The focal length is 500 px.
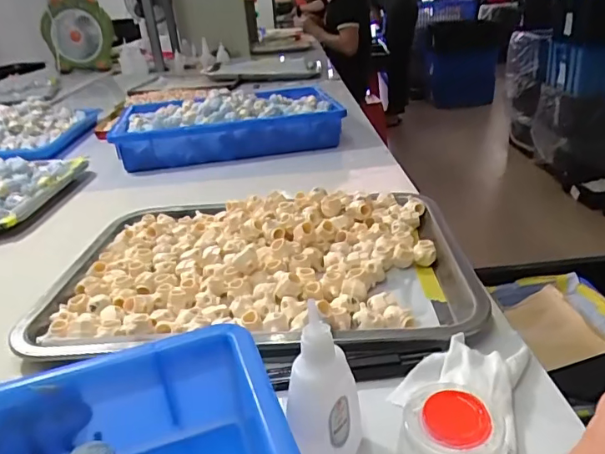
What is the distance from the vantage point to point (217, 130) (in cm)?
75.5

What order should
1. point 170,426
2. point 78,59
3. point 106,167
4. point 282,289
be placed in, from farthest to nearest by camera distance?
1. point 78,59
2. point 106,167
3. point 282,289
4. point 170,426

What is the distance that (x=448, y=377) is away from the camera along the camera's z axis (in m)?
0.305

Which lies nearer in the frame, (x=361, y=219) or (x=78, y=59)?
(x=361, y=219)

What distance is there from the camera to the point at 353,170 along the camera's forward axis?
0.763 meters

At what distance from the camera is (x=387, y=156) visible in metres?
0.792

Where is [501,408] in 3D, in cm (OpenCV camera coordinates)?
(11.2, 10.2, 27.6)

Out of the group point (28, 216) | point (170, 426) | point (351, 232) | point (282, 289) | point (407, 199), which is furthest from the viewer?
point (28, 216)

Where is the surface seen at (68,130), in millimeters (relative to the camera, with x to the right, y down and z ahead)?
(-440, -181, 951)

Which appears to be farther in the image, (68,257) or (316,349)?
(68,257)

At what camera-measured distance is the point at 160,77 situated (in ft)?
4.705

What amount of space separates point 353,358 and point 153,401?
0.415ft

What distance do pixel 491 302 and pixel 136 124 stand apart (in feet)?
2.184

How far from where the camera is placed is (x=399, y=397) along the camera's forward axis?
30.3 cm

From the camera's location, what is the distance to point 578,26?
2.302 meters

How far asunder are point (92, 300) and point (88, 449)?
6.85 inches

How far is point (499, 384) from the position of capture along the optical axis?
0.287 m

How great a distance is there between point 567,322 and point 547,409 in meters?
0.383

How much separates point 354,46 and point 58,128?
1763 millimetres

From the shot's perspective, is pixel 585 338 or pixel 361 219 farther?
pixel 585 338

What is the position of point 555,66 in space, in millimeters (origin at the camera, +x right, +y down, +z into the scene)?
(1286, -816, 2490)

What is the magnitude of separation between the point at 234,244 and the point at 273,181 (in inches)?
9.72

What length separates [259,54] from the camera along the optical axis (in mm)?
1902
